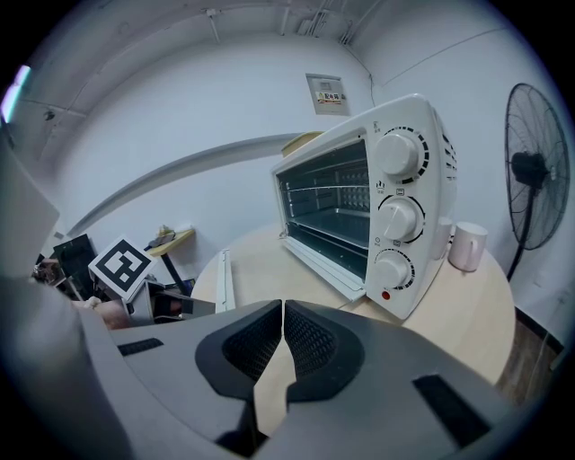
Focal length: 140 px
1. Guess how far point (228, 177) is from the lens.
~125.2 cm
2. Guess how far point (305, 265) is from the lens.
~33.6 cm
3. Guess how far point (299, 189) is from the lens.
~43.1 cm
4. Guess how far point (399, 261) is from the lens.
~11.7 cm
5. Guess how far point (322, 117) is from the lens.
~111.5 cm
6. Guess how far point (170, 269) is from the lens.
~111.3 cm
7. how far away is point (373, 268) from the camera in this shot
~15.6 cm
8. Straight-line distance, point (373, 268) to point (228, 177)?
~143.0 cm
